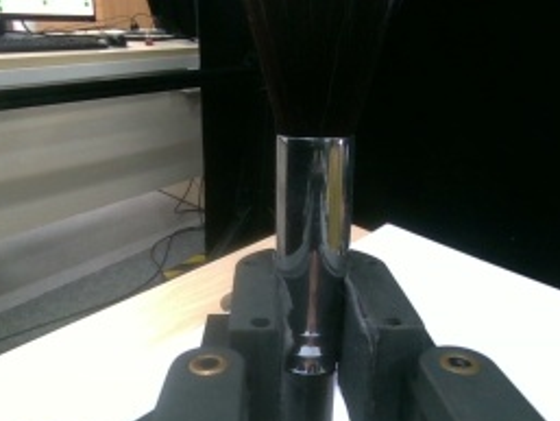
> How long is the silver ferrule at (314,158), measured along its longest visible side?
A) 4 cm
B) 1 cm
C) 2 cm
A
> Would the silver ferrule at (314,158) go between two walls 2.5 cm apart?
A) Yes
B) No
A
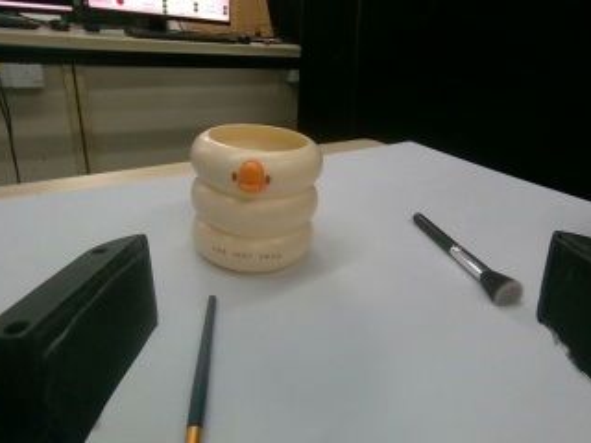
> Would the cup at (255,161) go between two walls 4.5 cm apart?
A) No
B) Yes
A
